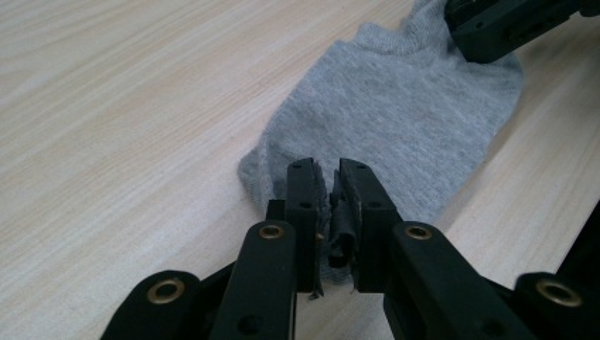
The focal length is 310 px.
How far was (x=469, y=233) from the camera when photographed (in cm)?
12.6

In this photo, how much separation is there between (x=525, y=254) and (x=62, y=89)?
22.7 cm

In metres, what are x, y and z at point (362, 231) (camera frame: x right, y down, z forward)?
(0.015, 0.014, 0.072)

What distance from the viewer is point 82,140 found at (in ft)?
0.464

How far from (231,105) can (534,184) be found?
14.6 centimetres

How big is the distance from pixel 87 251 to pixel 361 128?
0.123 metres

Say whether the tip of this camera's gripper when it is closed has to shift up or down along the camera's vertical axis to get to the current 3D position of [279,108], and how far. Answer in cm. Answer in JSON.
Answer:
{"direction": "up", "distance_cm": 3.7}

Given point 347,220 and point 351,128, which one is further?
point 351,128

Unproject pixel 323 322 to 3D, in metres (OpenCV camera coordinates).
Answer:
(0.008, 0.054, 0.109)

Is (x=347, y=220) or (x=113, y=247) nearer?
(x=347, y=220)

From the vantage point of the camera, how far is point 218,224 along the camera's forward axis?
12.5 cm

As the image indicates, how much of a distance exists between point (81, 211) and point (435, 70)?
0.179 metres

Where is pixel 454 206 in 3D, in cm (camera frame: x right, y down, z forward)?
(6.5, 1.5, 12.9)

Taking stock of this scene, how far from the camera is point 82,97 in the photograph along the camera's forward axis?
15.4 cm

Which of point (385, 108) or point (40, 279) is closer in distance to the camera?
point (40, 279)

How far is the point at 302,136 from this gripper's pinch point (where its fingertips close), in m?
0.028

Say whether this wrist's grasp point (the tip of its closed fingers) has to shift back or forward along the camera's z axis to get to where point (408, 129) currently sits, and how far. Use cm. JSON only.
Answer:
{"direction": "forward", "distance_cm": 2.5}

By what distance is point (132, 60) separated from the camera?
16.6 cm

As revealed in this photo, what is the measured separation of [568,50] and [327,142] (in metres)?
0.167

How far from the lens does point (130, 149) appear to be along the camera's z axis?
14.0cm

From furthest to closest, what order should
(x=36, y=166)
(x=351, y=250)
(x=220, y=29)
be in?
(x=220, y=29), (x=36, y=166), (x=351, y=250)

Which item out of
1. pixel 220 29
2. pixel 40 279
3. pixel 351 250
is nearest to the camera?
pixel 351 250

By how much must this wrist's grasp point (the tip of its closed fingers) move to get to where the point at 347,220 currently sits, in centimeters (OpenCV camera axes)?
(0.3, 0.6, -3.2)

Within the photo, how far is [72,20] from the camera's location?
0.180m

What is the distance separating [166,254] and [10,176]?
0.265ft

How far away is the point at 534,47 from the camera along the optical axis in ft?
0.592

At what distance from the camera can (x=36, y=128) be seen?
14.4cm
